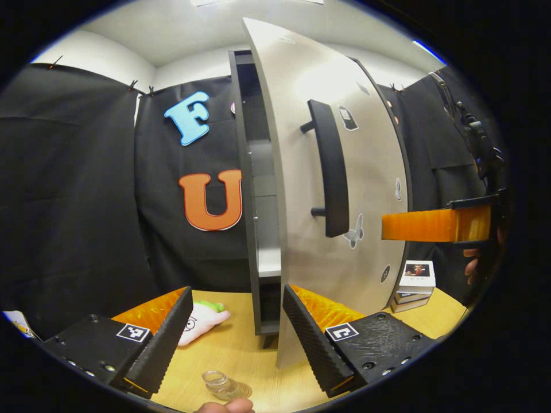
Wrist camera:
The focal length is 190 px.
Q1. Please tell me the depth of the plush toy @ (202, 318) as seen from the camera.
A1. 459 mm

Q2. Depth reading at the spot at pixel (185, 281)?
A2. 818 mm

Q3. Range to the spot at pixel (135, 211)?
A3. 714 mm

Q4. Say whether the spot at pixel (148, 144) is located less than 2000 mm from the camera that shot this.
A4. Yes

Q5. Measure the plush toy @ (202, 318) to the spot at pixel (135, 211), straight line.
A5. 661 mm

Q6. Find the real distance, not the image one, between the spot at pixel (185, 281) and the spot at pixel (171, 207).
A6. 457 mm

